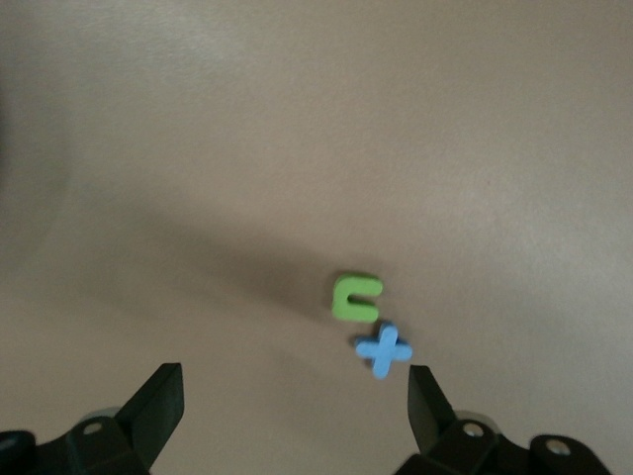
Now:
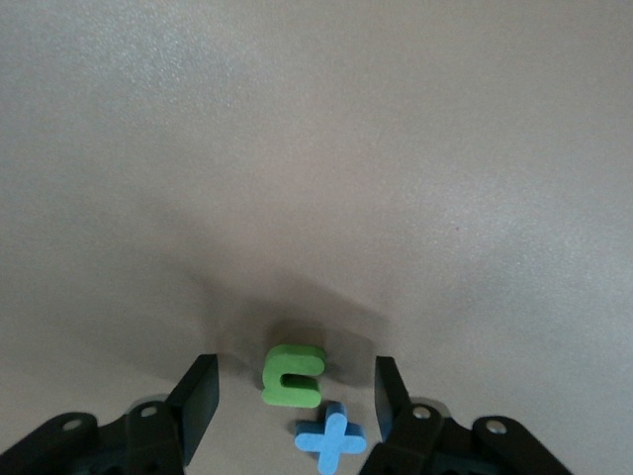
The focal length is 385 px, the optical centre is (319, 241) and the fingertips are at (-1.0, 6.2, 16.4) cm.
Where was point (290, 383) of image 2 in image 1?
[355, 301]
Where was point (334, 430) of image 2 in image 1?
[387, 341]
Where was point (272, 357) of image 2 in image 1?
[341, 281]
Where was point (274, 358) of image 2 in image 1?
[343, 282]
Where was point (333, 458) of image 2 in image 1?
[385, 363]
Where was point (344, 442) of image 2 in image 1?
[394, 351]
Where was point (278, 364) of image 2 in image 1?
[346, 286]
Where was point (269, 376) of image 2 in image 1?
[338, 296]
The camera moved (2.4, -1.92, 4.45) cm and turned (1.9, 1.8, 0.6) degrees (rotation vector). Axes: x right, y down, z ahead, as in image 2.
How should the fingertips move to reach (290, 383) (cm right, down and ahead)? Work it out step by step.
In image 1: (355, 301)
Lens distortion: small
Corrected for the turn = (355, 301) rotated by (-1.9, -1.8, -0.6) degrees = (344, 314)
Shift in y = 314 - 383 = -69 px
Pixels from centre = 314 - 241 = 73 px
Depth = (focal length * move down - pixels from centre * move ahead) / shift = (385 * (-1.92) - 73 * 4.45) / (-69) = (-739.2 - 324.85) / (-69) = -1064.05 / (-69) = 15.4 cm
Right of the camera = (x - centre x) * depth / focal length = (290 - 319) * 15.4 / 385 = -1.2 cm
Down from the camera = (y - centre y) * depth / focal length = (383 - 241) * 15.4 / 385 = 5.7 cm
Offset = (right, down, depth) - fingertips = (-1.2, 5.7, 15.4) - (-1.0, 6.2, 16.4) = (-0.2, -0.5, -1.0) cm
Between the fingers? yes
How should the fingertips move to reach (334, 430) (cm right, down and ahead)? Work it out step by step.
In image 1: (387, 341)
Lens distortion: small
Corrected for the turn = (387, 341) rotated by (-1.9, -1.8, -0.6) degrees = (376, 354)
Shift in y = 354 - 430 = -76 px
Pixels from centre = 354 - 241 = 113 px
Depth = (focal length * move down - pixels from centre * move ahead) / shift = (385 * (-1.92) - 113 * 4.45) / (-76) = (-739.2 - 502.85) / (-76) = -1242.05 / (-76) = 16.3 cm
Right of the camera = (x - centre x) * depth / focal length = (334 - 319) * 16.3 / 385 = 0.6 cm
Down from the camera = (y - centre y) * depth / focal length = (430 - 241) * 16.3 / 385 = 8.0 cm
Offset = (right, down, depth) - fingertips = (0.6, 8.0, 16.3) - (-1.0, 6.2, 16.4) = (1.6, 1.8, -0.1) cm
Between the fingers? no
